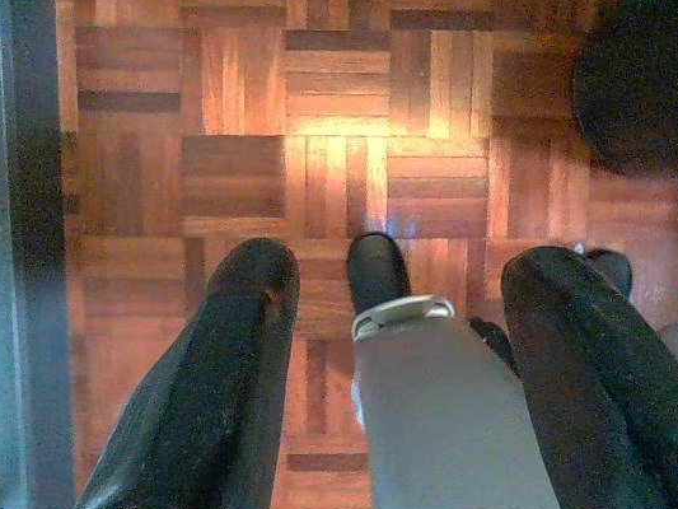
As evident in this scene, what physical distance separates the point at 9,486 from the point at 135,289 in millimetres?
246

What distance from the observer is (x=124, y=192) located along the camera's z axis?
649mm

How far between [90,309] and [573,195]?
24.42 inches

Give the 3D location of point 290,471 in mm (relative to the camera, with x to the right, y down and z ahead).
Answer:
(-61, 277, 675)

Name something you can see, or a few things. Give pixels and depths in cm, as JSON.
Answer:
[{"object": "parquet floor", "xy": [337, 126], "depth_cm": 63.5}]

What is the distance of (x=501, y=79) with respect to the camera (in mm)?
627

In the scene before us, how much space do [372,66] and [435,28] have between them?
3.57 inches

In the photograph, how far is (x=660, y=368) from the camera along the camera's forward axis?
63 millimetres

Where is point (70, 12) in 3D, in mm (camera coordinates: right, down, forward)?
(-323, -292, 631)

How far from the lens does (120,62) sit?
25.04 inches

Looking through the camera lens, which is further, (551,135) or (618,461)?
(551,135)

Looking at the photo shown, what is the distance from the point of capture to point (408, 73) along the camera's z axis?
0.627m

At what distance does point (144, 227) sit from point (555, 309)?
634 millimetres

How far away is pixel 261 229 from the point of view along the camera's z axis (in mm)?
648

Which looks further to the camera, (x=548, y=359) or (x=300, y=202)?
(x=300, y=202)

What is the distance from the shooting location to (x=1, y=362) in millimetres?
570

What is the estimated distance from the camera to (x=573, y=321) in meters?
0.076
